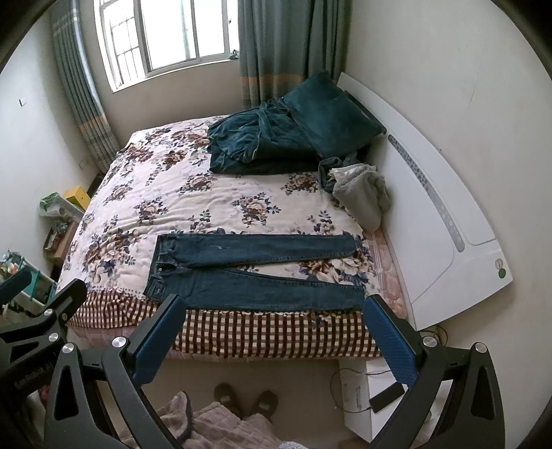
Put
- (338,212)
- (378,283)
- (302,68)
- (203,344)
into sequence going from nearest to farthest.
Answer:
(203,344), (378,283), (338,212), (302,68)

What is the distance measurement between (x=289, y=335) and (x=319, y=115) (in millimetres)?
1194

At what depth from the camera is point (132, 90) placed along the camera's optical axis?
147.9 cm

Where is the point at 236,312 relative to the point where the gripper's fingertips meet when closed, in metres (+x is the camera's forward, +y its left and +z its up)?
(0.637, 0.146, -0.259)

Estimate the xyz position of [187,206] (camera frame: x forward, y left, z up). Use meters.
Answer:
(1.065, 0.460, 0.149)

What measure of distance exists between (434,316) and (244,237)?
90.5cm

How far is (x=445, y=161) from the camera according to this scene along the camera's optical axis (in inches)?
23.64

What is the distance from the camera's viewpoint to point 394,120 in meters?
0.890

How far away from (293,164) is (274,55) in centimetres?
114.9

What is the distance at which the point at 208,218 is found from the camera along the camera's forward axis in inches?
40.25

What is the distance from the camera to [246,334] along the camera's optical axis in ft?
2.347

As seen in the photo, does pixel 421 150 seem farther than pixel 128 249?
No

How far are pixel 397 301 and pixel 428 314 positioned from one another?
173mm

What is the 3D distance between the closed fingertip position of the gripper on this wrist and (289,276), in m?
0.745

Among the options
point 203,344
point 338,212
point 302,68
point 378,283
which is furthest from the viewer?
point 302,68

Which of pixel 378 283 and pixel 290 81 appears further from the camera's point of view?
pixel 290 81

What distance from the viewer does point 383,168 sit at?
1.038m

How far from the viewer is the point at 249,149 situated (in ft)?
3.714

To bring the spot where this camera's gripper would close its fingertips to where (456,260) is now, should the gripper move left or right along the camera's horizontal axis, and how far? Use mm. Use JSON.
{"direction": "right", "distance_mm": 668}

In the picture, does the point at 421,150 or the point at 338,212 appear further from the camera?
the point at 338,212

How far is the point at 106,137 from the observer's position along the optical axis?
5.621 ft

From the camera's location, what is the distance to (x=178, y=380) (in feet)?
3.132

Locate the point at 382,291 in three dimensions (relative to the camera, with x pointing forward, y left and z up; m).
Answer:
(0.831, -0.474, -0.251)

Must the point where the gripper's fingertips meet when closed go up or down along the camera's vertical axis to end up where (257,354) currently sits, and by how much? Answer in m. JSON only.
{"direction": "down", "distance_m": 0.402}

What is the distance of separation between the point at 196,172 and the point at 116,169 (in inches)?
31.58

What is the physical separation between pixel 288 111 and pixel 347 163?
591 mm

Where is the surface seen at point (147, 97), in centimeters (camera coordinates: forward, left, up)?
(160.2, 132.9, 143.6)
